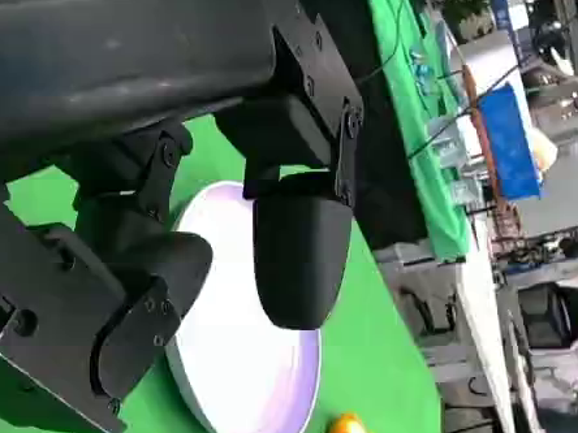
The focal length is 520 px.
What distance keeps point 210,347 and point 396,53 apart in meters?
0.698

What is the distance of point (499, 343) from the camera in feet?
5.143

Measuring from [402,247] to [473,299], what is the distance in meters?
0.283

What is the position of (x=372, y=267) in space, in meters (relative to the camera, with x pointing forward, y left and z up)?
(0.754, -0.123, -0.075)

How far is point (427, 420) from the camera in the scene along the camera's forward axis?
80.5 centimetres

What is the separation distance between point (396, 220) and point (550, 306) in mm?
2774

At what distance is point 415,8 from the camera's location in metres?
1.186

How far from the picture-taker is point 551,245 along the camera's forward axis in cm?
476.5

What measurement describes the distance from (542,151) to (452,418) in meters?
2.728

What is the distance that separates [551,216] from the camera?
1334 mm

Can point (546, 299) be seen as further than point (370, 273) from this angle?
Yes

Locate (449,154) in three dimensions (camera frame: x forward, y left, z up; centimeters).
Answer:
(101.8, -31.8, 12.4)

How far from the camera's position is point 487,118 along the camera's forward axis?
1.063 metres

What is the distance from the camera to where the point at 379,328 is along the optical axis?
705 mm

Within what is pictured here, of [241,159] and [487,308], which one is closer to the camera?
[241,159]

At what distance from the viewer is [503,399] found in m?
1.385

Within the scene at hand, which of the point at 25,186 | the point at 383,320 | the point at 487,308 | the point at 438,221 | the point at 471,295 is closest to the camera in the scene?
the point at 25,186

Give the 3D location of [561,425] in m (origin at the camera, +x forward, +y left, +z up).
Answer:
(2.573, -1.384, -1.069)

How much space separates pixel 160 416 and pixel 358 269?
0.436m

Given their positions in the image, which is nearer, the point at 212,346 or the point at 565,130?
the point at 212,346

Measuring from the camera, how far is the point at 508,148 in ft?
3.435

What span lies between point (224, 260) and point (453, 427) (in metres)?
3.429

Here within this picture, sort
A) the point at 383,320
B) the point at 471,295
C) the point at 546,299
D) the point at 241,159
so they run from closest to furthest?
the point at 241,159 < the point at 383,320 < the point at 471,295 < the point at 546,299
